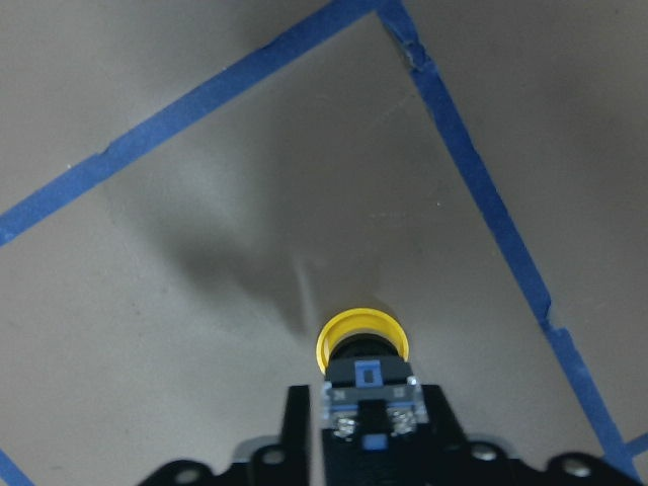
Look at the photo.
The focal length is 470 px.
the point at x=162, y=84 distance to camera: 18 cm
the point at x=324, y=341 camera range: 20 cm
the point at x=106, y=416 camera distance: 21 cm
